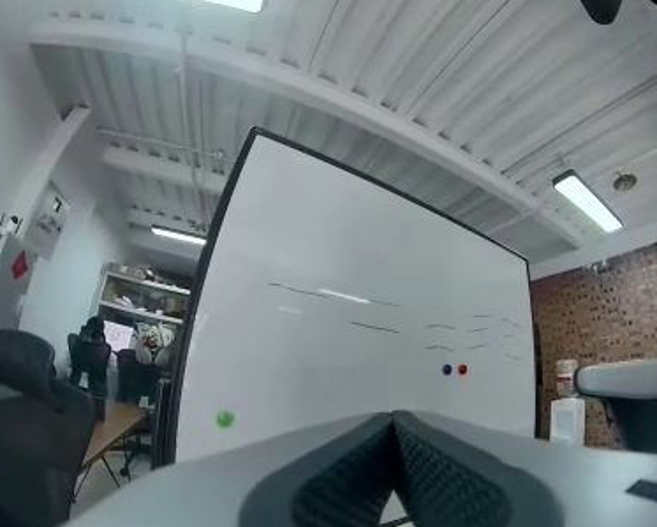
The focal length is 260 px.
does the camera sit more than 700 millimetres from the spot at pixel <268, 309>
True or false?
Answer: False
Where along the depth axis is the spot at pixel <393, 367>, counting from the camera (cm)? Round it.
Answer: It's roughly 61 centimetres from the lens.
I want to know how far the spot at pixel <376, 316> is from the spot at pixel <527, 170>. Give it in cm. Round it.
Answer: ~247 centimetres
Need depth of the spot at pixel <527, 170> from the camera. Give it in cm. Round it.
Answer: Its depth is about 202 centimetres.
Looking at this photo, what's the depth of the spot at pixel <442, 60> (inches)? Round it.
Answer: Roughly 55 inches.
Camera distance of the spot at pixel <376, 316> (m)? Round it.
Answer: It's 0.63 metres away.
